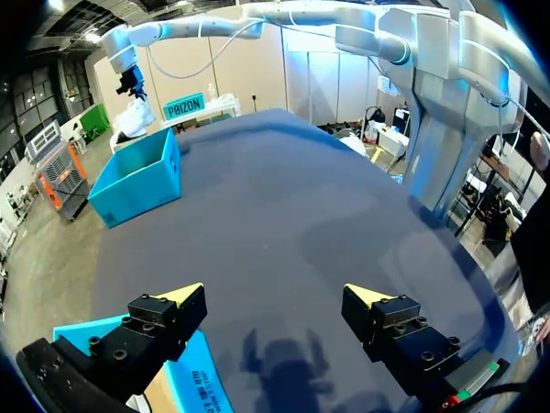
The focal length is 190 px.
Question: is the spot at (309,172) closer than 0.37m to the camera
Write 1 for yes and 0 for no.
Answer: 0

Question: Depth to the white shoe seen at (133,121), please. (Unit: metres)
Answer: 0.461m

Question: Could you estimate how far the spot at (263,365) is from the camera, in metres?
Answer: 0.231m

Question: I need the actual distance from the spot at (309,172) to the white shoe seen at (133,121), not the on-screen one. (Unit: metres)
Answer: 0.605m

